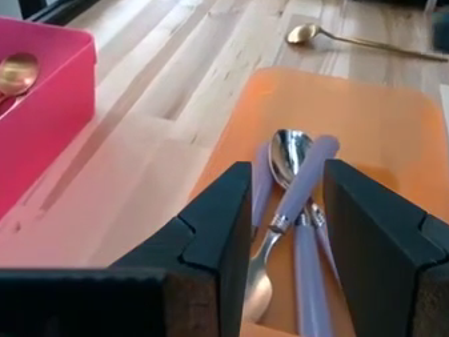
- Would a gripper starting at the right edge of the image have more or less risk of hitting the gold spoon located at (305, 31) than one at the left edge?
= more
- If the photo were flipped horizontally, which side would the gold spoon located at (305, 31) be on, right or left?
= left
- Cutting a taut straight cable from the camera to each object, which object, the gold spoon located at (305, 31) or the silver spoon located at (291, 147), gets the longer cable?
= the gold spoon
